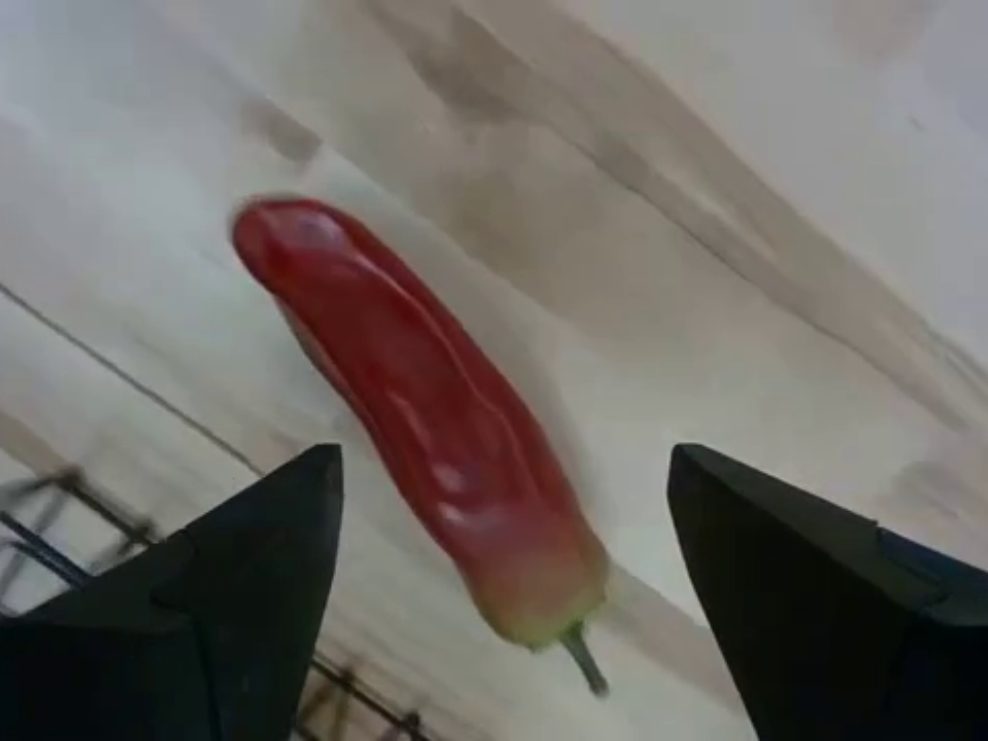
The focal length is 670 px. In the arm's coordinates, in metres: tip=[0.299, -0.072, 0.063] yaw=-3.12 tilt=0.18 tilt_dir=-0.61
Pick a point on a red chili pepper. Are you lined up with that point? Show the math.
Red chili pepper: at (420, 420)
Where the gripper would land: (537, 370)
Offset right in the image ≈ -0.024 m
Offset up in the image ≈ -0.003 m
Image right, in the arm's axes = (cos(yaw), sin(yaw)) = (cos(-3.12), sin(-3.12)) = (-1.000, -0.022)
Image up, in the arm's axes = (-sin(yaw), cos(yaw)) = (0.022, -1.000)
Move = offset right * image right + offset up * image up = -0.024 * (-1.000, -0.022) + (-0.003) * (0.022, -1.000) = (0.024, 0.004) m
Target = tip + move = (0.299, -0.072) + (0.024, 0.004) = (0.323, -0.068) m
Distance to move = sqrt(0.024^2 + 0.004^2) = 0.024 m
Lined up (within 0.02 m)? 0.024 >= 0.02, so no
